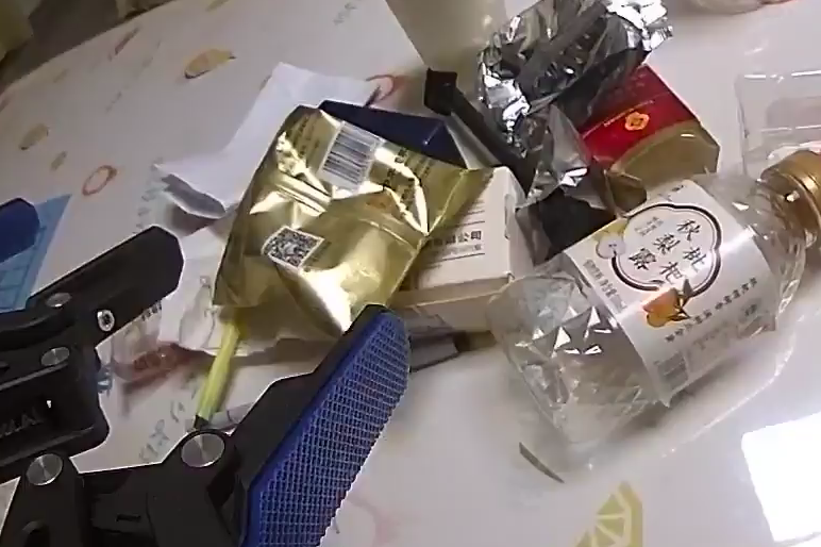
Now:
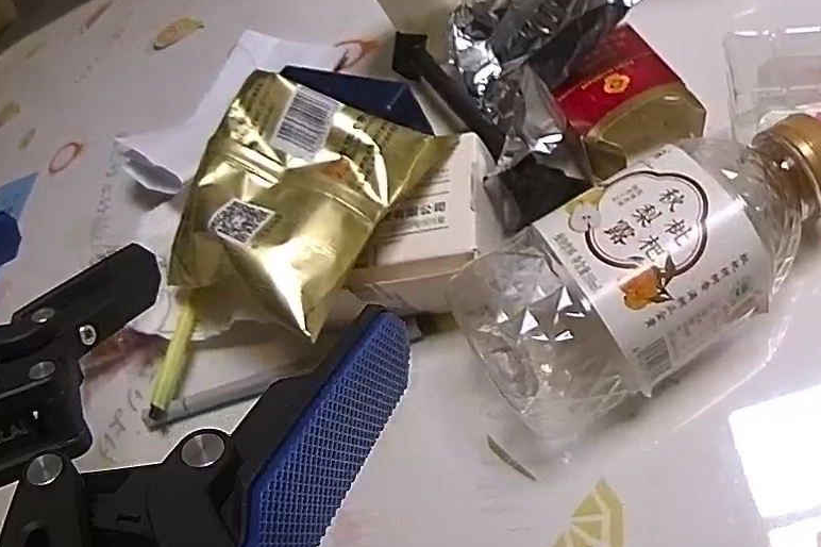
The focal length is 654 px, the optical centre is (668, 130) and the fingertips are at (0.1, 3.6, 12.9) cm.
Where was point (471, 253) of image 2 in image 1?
[506, 277]
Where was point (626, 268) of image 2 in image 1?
[648, 290]
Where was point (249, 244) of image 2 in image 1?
[301, 268]
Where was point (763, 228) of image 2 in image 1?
[770, 255]
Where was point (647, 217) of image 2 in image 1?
[666, 245]
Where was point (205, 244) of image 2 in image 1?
[256, 267]
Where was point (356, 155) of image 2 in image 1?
[398, 187]
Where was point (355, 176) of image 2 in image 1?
[398, 206]
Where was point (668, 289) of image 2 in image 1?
[685, 309]
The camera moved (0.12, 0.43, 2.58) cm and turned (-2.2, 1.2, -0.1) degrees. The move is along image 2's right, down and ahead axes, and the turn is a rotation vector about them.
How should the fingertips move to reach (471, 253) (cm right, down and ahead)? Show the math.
Match in image 1: (506, 277)
Lens distortion: too large to triangulate
Depth by eye: about 22.8 cm
Right of the camera: about -7.2 cm
Down from the camera: about 4.5 cm
From the fingertips = (right, down, depth) - fingertips = (-7.2, 4.5, 22.8) - (0.1, 3.6, 12.9) = (-7.3, 0.9, 9.9) cm
Between the fingers? no
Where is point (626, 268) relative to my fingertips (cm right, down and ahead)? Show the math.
Match in image 1: (648, 290)
Lens distortion: small
Without the rotation = (648, 290) rotated by (2.2, -1.2, 0.1) degrees = (634, 264)
Shift in x = 634 - 626 = 8 px, too small to triangulate
Depth by eye: about 19.4 cm
Right of the camera = (x - centre x) * depth / focal length = (626 - 668) * 19.4 / 654 = -1.2 cm
Down from the camera = (y - centre y) * depth / focal length = (268 - 130) * 19.4 / 654 = 4.1 cm
From the fingertips = (right, down, depth) - fingertips = (-1.2, 4.1, 19.4) - (0.1, 3.6, 12.9) = (-1.3, 0.5, 6.5) cm
Between the fingers? no
